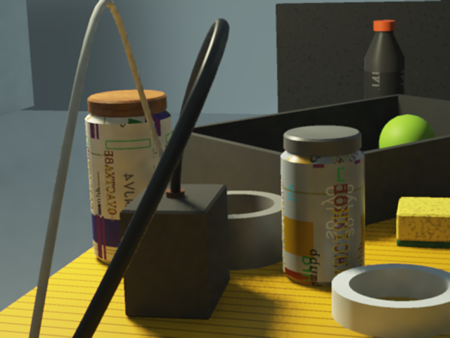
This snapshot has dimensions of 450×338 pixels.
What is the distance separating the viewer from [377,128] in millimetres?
1347

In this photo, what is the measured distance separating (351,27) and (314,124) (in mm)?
424

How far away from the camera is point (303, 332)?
731 millimetres

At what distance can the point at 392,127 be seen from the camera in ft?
3.937

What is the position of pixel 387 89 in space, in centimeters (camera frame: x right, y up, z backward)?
(23.1, 11.2, -139.4)

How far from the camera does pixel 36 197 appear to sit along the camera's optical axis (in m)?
4.050

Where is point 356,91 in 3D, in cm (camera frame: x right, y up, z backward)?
(22.4, 13.2, -167.1)

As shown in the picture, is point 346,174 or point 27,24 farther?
point 27,24

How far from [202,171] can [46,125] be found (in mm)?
4761

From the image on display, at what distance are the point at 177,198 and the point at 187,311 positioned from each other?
3.53 inches

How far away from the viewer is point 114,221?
886mm

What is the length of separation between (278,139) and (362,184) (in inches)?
16.85

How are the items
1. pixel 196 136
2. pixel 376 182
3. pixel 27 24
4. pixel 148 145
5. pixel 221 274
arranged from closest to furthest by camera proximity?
pixel 221 274, pixel 148 145, pixel 376 182, pixel 196 136, pixel 27 24

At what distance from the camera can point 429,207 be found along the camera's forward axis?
941mm

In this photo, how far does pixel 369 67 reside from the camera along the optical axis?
1.400 meters

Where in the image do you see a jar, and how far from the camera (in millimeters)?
[322, 203], 806 millimeters

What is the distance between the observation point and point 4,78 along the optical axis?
6197 millimetres

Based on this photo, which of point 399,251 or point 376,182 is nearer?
point 399,251
